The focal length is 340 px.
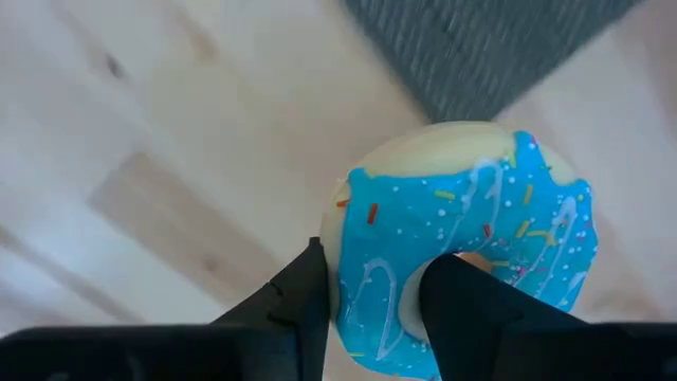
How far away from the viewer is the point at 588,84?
5.71 inches

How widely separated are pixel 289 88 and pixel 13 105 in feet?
0.341

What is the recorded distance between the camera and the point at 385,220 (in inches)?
3.01

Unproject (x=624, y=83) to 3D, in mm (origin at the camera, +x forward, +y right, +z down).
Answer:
(146, 123, -47)

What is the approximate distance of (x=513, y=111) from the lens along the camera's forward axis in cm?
14.7

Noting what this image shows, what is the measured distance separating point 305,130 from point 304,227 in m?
0.045

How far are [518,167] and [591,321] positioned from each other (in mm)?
188

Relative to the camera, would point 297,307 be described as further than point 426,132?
No

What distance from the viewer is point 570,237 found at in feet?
0.275

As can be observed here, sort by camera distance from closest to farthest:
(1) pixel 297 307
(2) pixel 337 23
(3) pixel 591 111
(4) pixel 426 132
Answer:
(1) pixel 297 307 < (4) pixel 426 132 < (2) pixel 337 23 < (3) pixel 591 111

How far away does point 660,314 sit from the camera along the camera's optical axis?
0.676 ft

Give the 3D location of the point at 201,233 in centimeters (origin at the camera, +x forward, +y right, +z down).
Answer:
(15.7, -6.3, 1.8)

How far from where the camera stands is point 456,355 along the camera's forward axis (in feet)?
0.246

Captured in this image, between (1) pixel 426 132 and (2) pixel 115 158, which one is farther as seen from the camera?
(2) pixel 115 158

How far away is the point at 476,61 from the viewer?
0.450ft

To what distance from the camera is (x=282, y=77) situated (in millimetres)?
133

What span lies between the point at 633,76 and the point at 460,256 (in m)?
0.130

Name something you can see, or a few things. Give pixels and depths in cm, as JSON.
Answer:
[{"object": "cyan-iced donut", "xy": [464, 254], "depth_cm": 8.3}]
